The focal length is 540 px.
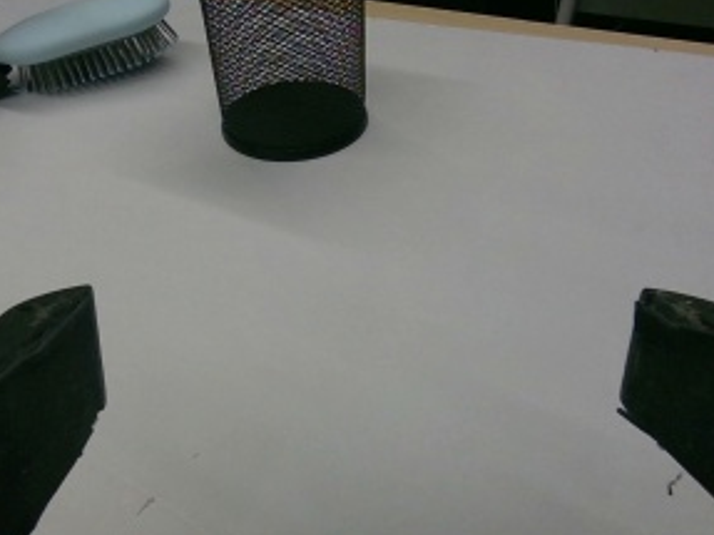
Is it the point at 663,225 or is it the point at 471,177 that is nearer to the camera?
the point at 663,225

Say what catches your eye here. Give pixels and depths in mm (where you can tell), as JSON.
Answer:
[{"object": "hairbrush", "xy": [33, 41], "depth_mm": 322}, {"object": "mesh cup", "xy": [289, 58]}]

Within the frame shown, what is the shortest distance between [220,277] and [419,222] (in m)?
0.090

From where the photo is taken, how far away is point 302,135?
274mm

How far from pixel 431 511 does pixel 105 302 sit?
144 mm

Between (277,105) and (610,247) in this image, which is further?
(277,105)

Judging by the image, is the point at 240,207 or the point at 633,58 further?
the point at 633,58

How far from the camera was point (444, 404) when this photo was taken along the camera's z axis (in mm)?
175

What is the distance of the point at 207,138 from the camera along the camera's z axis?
0.301m

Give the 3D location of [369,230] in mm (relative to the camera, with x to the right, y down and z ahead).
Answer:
(5, -16, 240)

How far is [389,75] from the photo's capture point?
1.153ft

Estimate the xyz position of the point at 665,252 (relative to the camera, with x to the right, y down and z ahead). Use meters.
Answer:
(0.123, -0.006, 0.226)

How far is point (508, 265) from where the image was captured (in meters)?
0.222

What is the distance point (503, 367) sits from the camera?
0.609 ft

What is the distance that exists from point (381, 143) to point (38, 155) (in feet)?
0.633

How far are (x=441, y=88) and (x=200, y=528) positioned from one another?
0.921 ft

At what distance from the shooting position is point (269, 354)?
0.623 ft

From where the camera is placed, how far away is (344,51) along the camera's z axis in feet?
0.848
